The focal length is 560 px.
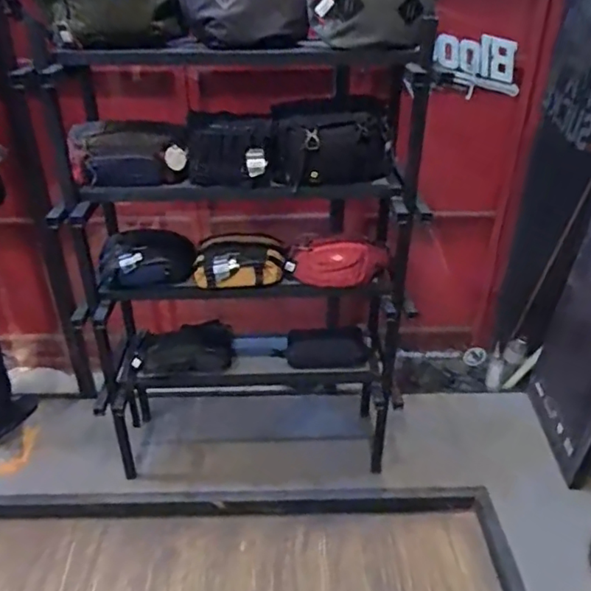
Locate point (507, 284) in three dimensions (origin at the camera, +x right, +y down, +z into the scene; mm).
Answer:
(848, -43, 2241)

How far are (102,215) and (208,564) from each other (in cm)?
108.5

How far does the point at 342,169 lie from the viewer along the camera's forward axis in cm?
139.1

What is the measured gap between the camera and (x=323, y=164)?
134.7 cm

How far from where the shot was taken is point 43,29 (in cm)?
122.0

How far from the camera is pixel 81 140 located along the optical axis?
4.530ft

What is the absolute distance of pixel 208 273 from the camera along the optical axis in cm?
150.2

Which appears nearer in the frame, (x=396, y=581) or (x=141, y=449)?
(x=396, y=581)

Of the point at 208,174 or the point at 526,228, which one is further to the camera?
the point at 526,228

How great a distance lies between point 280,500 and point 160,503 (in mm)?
399

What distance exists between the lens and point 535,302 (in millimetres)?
2212

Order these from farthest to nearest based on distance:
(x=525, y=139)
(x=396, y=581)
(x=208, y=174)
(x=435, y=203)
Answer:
(x=435, y=203), (x=525, y=139), (x=396, y=581), (x=208, y=174)

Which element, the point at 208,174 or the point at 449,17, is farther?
the point at 449,17

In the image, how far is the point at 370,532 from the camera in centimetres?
174.2

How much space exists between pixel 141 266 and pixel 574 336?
1400 mm

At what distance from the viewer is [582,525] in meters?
1.719

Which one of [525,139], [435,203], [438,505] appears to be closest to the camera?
[438,505]

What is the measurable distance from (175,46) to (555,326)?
5.161 ft

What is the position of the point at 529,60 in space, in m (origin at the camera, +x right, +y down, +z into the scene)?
(0.794, -0.799, 1.901)

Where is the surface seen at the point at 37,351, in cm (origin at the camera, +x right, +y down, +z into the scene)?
(-109.1, 23.8, 236.5)

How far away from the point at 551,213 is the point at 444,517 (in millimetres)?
1169

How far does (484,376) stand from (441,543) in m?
0.806

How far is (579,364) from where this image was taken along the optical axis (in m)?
1.831
